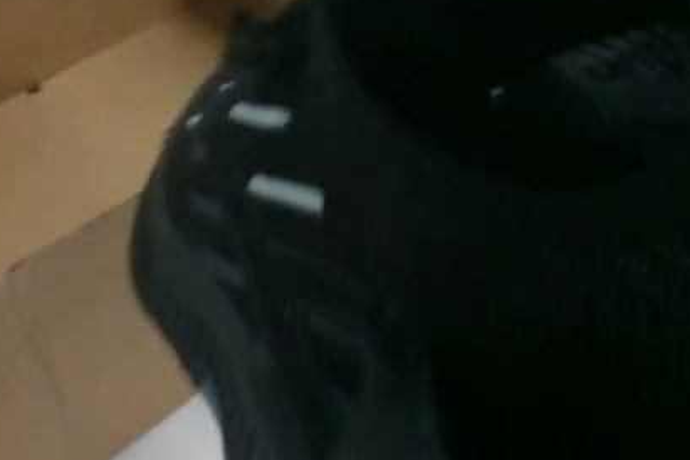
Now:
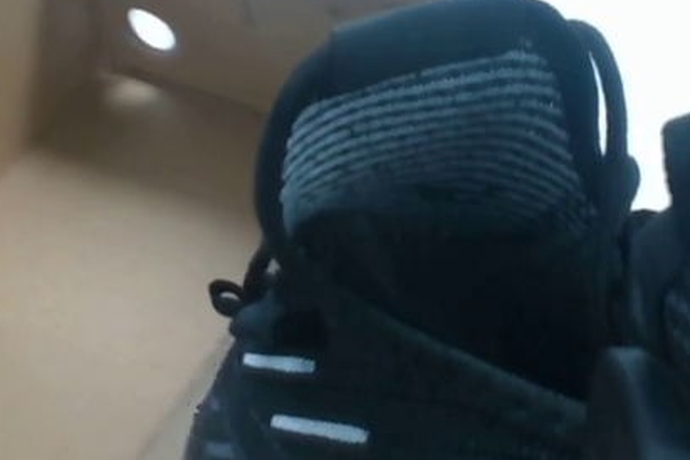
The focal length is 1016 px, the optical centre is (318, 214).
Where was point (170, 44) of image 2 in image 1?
out of view
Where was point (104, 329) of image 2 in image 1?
hidden
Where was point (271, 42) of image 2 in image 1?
out of view
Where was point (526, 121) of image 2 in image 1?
out of view
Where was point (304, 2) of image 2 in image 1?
out of view
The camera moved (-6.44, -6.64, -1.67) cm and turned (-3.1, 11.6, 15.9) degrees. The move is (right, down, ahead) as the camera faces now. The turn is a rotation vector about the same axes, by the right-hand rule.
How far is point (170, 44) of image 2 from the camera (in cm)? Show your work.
Same point in image 1: out of view, so can't triangulate
Depth ~ 53.8 cm
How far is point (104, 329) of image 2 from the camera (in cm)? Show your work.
Same point in image 1: hidden, so can't triangulate
Depth ~ 47.1 cm
